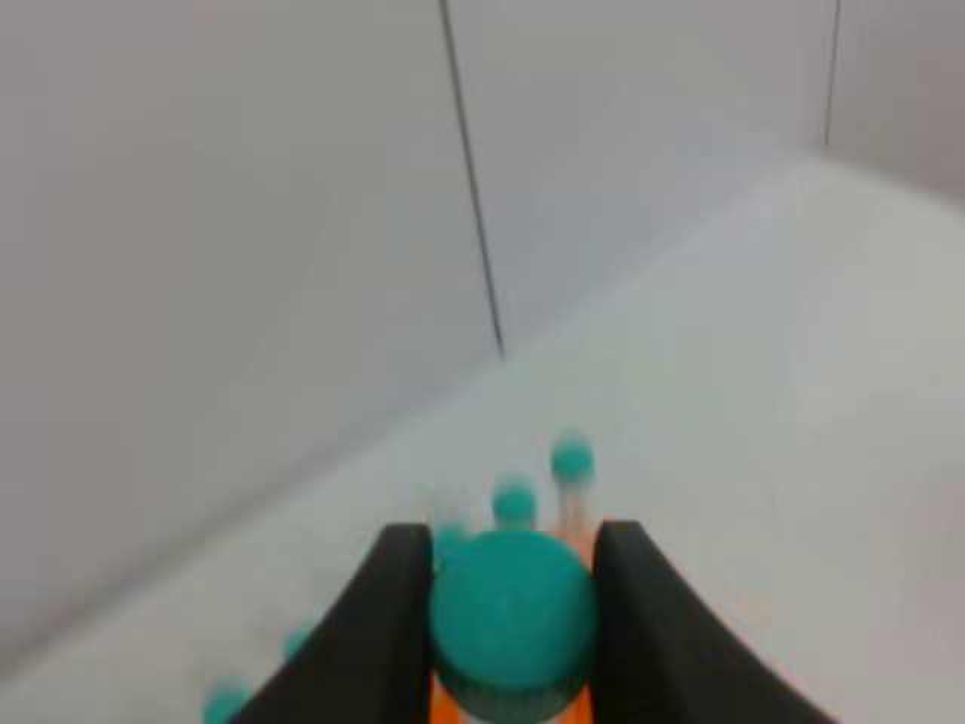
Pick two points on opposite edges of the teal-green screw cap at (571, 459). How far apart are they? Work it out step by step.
True size ≈ 2.8 cm
Endpoints: (551, 459), (593, 459)
Apparent size = 593 − 551 = 42 px
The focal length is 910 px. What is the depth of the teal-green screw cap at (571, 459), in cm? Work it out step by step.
Depth = focal length × true size ÷ apparent size = 910 × 2.8 ÷ 42 = 60.7 cm
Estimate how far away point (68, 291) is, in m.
0.453
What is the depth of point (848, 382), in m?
0.647
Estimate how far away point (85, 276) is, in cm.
45.5
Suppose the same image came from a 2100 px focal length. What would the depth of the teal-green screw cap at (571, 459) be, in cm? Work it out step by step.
Depth = focal length × true size ÷ apparent size = 2100 × 2.8 ÷ 42 = 140.0 cm
